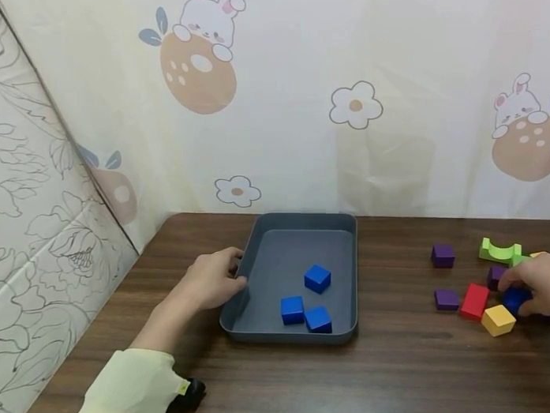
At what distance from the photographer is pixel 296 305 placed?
530 millimetres

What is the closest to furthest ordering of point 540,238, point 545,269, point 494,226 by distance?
point 545,269 → point 540,238 → point 494,226

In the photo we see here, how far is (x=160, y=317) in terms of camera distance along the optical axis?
1.490ft

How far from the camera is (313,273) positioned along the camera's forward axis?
56.8 cm

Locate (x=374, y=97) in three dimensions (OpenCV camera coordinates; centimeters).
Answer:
(15.8, -19.1, 56.3)

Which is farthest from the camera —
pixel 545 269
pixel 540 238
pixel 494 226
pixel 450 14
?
pixel 494 226

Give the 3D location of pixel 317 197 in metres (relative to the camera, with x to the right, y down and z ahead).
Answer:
(0.084, -0.019, 0.715)

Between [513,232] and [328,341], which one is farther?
[513,232]

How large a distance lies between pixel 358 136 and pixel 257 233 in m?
0.270

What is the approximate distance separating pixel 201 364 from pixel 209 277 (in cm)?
12.9

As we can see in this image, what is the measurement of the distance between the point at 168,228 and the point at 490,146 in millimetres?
626

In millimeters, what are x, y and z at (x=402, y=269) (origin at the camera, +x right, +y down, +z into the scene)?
(210, 117, 585)

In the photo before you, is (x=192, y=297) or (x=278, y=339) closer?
(x=192, y=297)

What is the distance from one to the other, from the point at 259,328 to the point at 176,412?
0.143m

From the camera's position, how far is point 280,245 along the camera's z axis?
0.666 metres

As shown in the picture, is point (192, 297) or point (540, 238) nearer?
point (192, 297)

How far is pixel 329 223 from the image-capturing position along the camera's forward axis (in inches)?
27.04

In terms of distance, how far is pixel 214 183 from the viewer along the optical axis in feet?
2.388

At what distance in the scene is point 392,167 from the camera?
0.630 meters

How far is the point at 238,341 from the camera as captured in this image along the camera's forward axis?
525 mm

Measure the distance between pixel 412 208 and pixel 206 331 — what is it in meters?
0.418

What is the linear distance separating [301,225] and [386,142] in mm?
233

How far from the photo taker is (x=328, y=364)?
1.561ft
